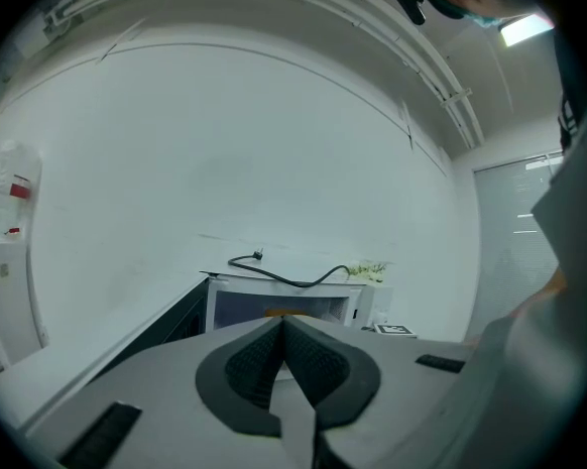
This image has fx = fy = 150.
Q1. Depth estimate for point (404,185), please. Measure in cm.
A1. Estimated at 95.1 centimetres.

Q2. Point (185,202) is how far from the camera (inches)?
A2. I'd estimate 18.8 inches.

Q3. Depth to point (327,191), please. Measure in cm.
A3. About 69.0 centimetres.

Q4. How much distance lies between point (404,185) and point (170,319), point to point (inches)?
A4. That's roughly 52.1 inches.

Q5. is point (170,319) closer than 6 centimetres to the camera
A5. No.

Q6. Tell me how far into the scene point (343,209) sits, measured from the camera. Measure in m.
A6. I'd say 0.715 metres.

